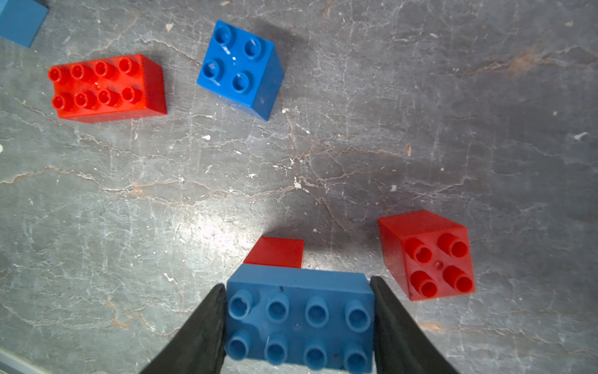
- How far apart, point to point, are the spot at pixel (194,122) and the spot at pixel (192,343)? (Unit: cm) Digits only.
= 13.0
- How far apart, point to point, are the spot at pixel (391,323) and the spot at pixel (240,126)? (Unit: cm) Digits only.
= 13.3
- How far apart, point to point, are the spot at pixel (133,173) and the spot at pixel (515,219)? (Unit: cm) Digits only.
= 26.8
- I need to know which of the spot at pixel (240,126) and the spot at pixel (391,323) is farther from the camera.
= spot at pixel (240,126)
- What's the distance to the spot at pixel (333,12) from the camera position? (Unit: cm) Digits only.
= 13.8
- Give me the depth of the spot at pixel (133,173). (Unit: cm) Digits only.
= 15.8
